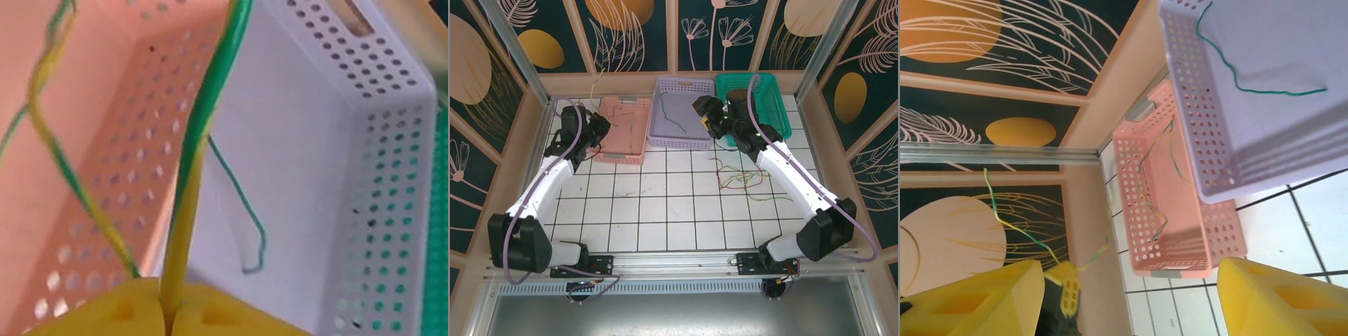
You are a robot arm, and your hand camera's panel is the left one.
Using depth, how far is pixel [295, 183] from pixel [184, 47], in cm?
Around 19.9 centimetres, point to point.
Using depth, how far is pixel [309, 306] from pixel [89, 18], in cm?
Around 29.2 centimetres, point to point.
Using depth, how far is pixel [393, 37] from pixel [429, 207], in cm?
Around 14.9 centimetres, point to point.
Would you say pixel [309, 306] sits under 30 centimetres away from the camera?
No.
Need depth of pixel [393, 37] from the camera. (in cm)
54.6 centimetres, roughly.
